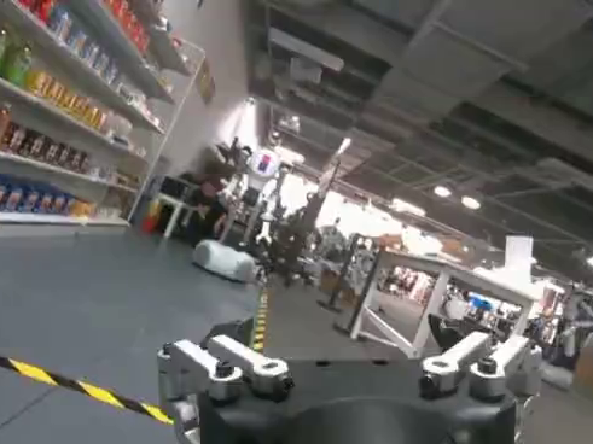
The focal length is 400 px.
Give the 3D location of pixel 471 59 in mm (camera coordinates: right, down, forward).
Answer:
(1733, -1604, 3775)

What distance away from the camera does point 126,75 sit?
120.67 inches

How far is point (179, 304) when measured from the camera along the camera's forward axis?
7.666 feet

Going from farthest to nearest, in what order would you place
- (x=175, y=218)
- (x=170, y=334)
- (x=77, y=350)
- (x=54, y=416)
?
(x=175, y=218) > (x=170, y=334) > (x=77, y=350) > (x=54, y=416)

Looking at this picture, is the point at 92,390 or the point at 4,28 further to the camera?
the point at 4,28

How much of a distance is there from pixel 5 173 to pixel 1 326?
4.159ft

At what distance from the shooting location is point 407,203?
23.730 feet

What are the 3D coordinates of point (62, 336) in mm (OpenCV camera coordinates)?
(-776, 379, 1348)

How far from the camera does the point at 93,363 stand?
1250mm

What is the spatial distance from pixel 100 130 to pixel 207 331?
5.926 ft

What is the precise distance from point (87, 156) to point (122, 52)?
2.593ft

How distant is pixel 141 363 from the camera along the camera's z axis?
1.387m

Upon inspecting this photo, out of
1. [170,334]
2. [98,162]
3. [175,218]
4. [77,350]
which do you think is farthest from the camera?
[175,218]

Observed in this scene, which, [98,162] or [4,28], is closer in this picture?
[4,28]

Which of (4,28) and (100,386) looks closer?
(100,386)

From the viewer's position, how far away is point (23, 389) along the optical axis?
0.983m

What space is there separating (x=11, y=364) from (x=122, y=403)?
0.976 ft

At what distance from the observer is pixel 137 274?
261.0 centimetres

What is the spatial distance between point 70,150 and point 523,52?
12.052ft

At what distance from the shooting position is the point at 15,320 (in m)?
1.316

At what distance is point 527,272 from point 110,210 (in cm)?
350.1

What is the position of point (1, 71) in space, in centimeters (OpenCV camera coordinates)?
(-126.6, -64.7, 178.2)

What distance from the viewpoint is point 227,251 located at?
3.917 m
